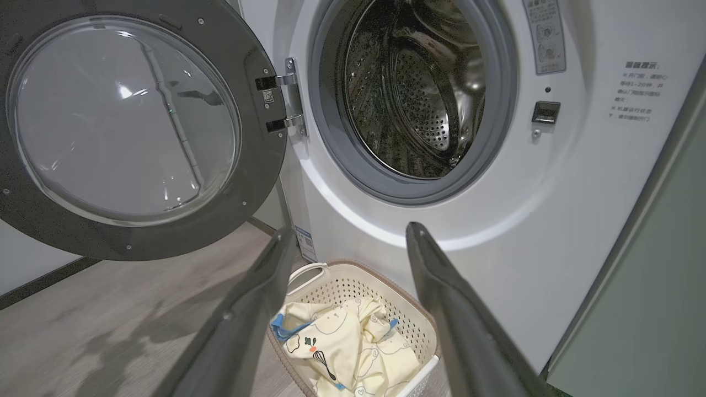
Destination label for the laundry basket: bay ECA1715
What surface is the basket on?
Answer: A greyish wood-look floor
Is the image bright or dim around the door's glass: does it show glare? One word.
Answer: Yes
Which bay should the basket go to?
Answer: The basket should go to bay ECA1715.
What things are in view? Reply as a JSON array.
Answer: ["washing machine", "open round door", "metal drum", "basket", "cream fabric", "gripper fingers"]
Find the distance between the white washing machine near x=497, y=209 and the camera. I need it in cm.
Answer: 34.9
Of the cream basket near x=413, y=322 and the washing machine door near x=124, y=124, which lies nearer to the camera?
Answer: washing machine door
